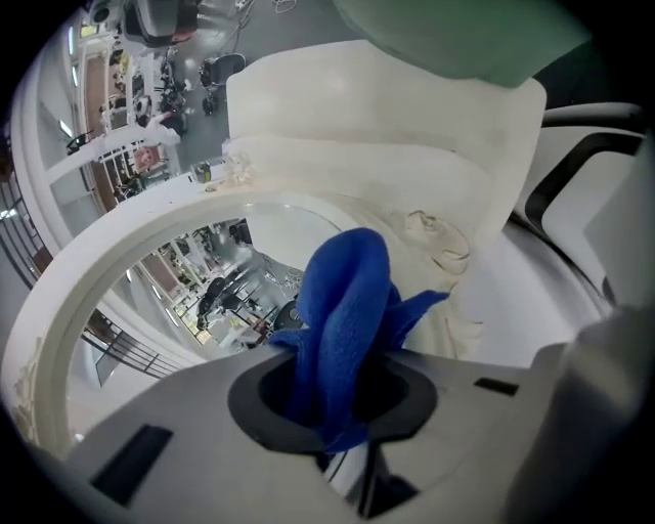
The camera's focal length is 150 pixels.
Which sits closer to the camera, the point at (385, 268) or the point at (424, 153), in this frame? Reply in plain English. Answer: The point at (385, 268), it seems.
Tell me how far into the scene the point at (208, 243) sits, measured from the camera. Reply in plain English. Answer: The depth is 311.7 cm.
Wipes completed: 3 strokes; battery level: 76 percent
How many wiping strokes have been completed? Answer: 3 strokes.
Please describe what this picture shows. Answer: A wrist-mounted camera view shows a gripper holding a blue cloth in front of an ornate white-framed mirror, with a cluttered room visible in the background.
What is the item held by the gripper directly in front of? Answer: A white-framed mirror.
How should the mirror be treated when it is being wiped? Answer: Wipe it gently, without pressing hard.
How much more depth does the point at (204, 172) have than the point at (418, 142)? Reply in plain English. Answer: About 7.4 cm.
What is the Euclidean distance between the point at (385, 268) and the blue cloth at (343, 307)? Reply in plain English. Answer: Approximately 3.6 cm.
